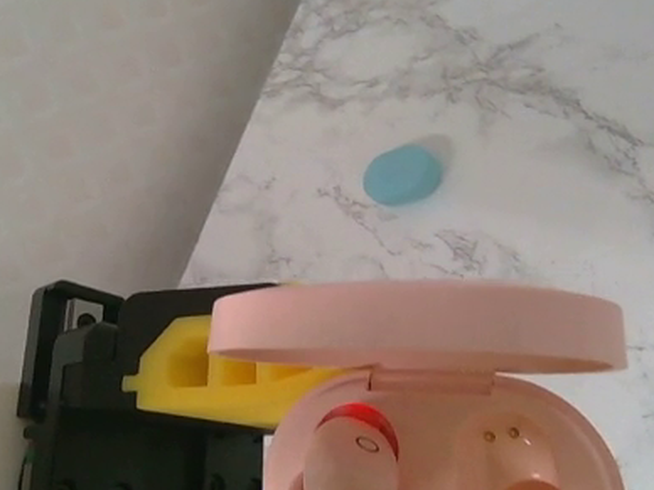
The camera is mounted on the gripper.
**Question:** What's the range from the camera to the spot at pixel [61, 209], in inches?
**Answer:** Roughly 25.9 in from the viewpoint.

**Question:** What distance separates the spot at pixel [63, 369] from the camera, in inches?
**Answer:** 5.8 in, roughly.

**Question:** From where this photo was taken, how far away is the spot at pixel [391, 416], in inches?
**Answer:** Maybe 4.3 in.

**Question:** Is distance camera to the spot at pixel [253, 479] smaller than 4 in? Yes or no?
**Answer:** no

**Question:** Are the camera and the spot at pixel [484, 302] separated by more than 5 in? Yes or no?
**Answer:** no

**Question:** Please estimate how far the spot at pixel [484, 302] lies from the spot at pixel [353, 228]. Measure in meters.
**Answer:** Around 0.489 m.

